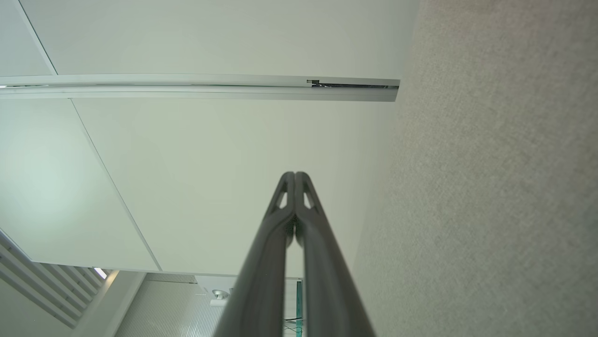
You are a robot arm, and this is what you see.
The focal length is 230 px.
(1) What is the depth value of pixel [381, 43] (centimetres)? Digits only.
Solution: 57.6
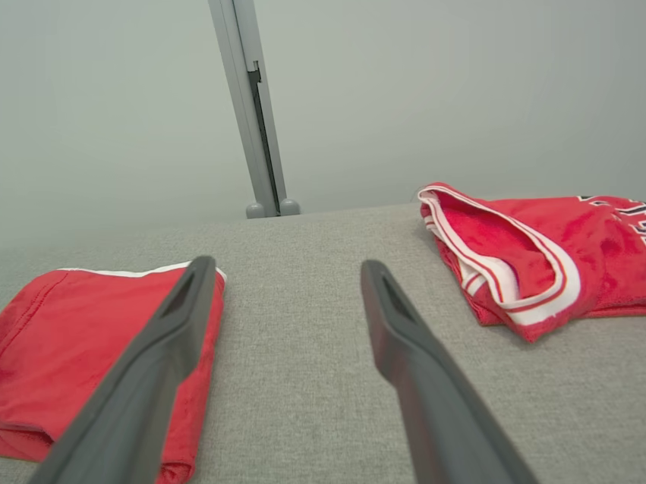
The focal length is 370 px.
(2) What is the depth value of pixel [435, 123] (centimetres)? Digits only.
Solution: 65.4
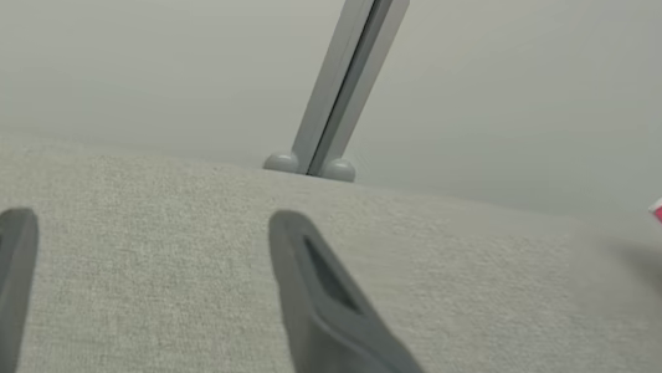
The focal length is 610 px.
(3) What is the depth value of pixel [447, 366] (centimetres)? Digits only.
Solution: 26.6
